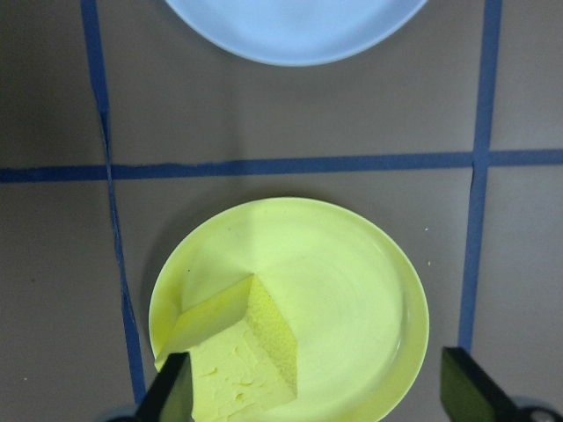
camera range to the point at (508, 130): 0.273 metres
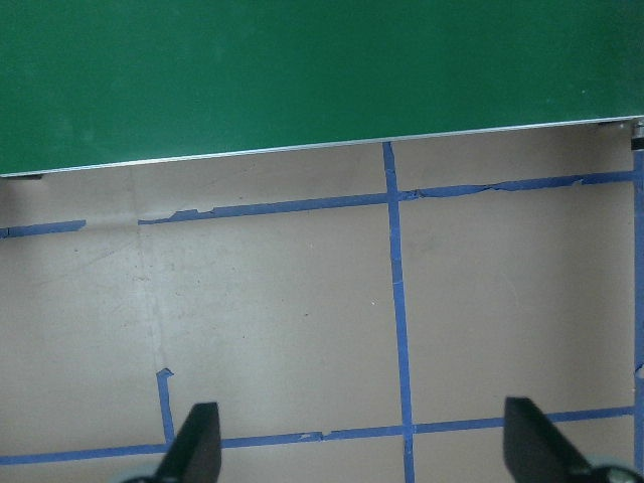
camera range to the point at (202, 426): 0.129 metres
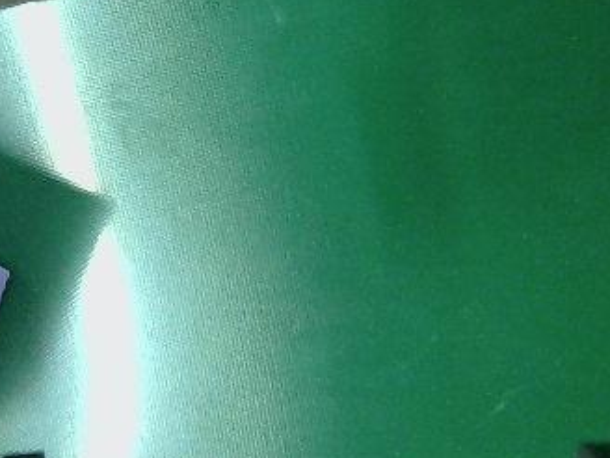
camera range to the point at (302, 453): 0.214 metres
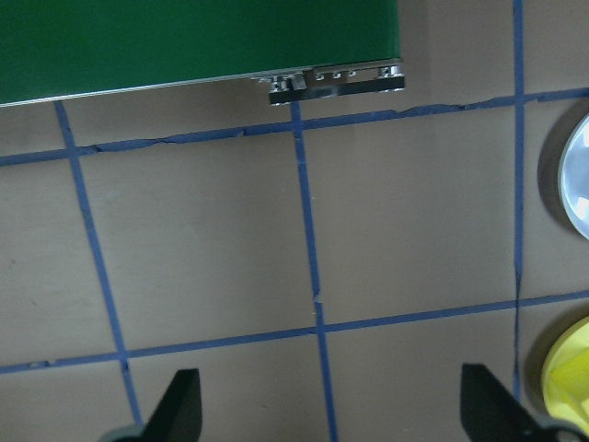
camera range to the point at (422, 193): 0.473 metres
